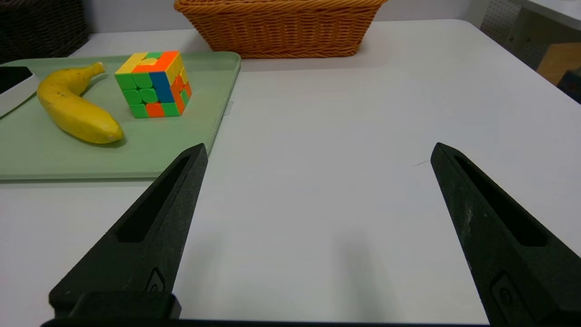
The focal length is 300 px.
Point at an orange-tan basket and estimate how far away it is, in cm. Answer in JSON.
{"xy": [261, 28], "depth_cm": 41.3}
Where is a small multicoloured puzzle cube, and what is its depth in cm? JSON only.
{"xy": [150, 76], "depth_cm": 30.2}
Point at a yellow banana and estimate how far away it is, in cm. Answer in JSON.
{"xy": [77, 116], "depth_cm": 28.8}
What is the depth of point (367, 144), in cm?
28.9
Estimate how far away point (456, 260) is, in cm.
19.4
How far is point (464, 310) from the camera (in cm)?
17.1
